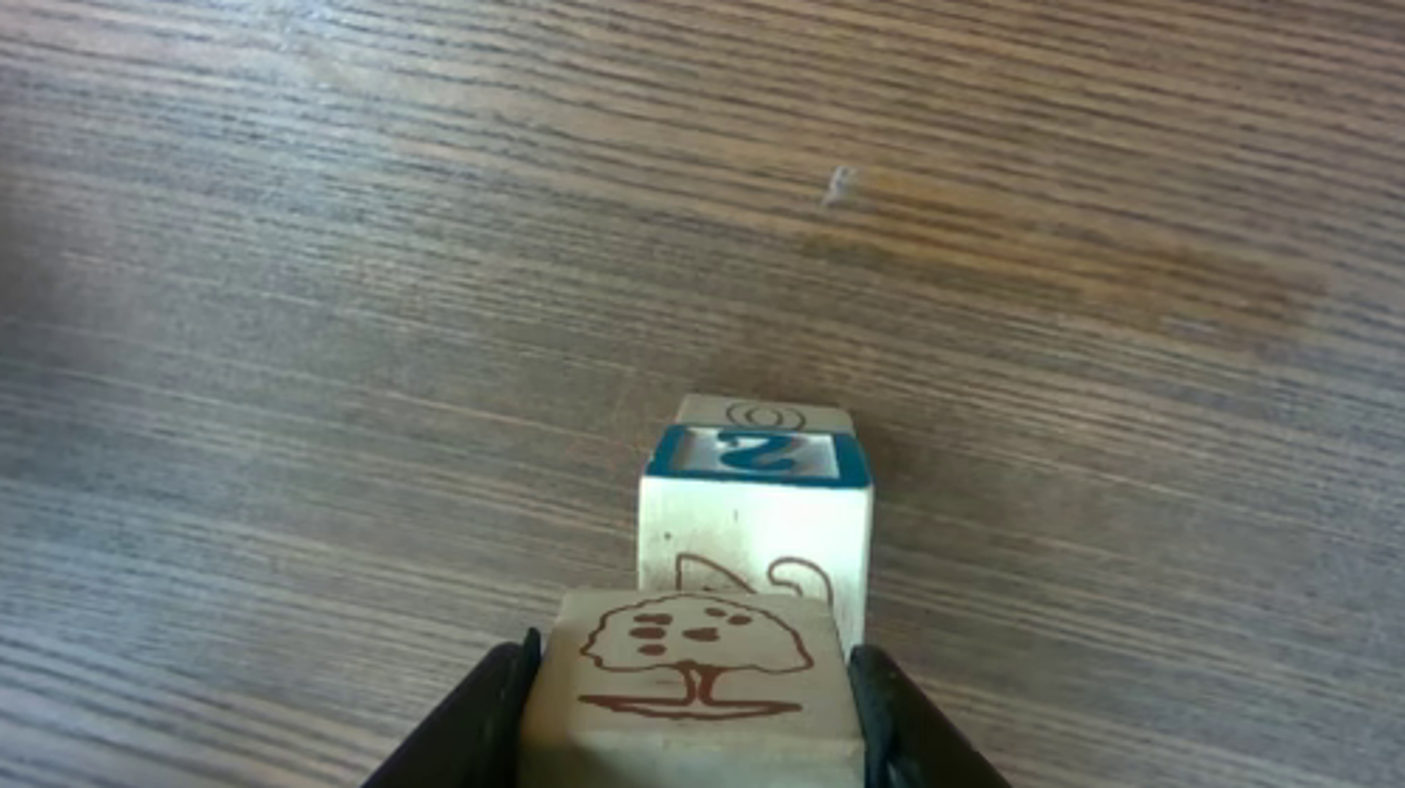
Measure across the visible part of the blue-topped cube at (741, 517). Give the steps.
Actual span ≈ 3.0 cm
Endpoints: (636, 507), (871, 531)
Apparent span = √((871 − 636)² + (531 − 507)²) = 236 px
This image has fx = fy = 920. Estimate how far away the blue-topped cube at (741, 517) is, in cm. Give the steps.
Depth = focal length × actual span / apparent span = 920 × 3.0 / 236 = 11.7 cm
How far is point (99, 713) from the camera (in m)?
0.200
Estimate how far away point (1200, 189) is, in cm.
16.1
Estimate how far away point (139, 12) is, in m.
0.173
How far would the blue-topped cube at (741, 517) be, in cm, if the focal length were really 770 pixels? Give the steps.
Depth = focal length × actual span / apparent span = 770 × 3.0 / 236 = 9.8 cm
